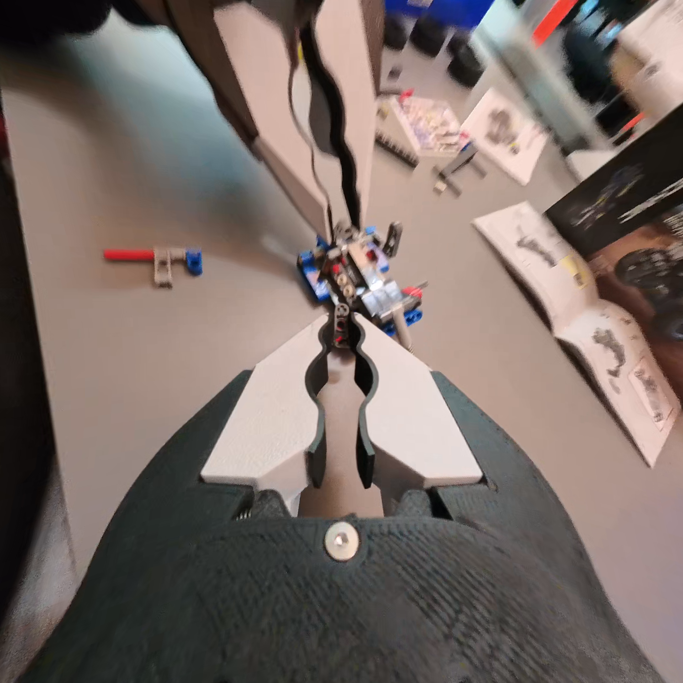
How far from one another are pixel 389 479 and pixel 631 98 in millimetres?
509

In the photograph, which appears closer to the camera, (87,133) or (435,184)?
(87,133)

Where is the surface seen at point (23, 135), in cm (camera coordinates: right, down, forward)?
(-18.6, -12.0, 16.7)

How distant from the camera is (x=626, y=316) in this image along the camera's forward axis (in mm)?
294

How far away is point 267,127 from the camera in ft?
0.432

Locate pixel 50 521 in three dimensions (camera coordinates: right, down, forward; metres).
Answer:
(-0.122, 0.075, 0.120)

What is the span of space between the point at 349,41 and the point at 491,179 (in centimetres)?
25.8

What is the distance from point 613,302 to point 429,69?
1.175 ft

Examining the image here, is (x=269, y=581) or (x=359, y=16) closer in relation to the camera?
(x=269, y=581)

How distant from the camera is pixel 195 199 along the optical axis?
0.191 m

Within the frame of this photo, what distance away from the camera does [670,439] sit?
0.885 feet

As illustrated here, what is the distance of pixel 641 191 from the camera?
259 mm

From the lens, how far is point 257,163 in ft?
0.719

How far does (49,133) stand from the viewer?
0.567 ft

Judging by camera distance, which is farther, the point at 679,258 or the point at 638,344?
the point at 638,344

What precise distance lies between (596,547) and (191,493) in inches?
10.85

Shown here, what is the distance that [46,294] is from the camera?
144 mm
